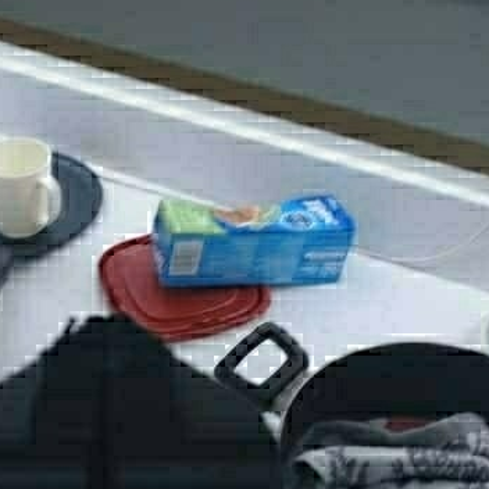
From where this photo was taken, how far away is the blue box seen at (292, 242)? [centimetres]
81.9cm
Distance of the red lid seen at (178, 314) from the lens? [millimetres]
824mm
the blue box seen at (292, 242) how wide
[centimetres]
7.2cm
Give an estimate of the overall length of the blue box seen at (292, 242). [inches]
7.2in
